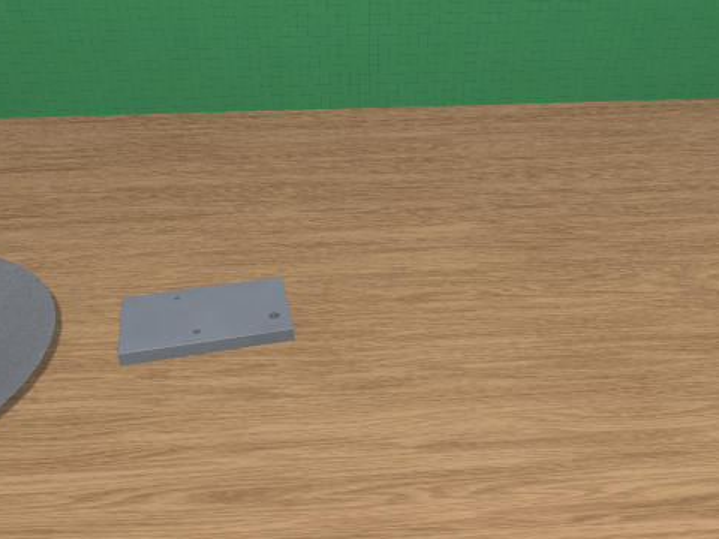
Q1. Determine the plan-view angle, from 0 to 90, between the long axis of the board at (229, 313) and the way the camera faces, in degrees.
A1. About 78°

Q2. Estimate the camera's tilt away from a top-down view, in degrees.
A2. About 55°

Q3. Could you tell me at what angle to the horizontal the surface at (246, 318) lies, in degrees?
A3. About 0°

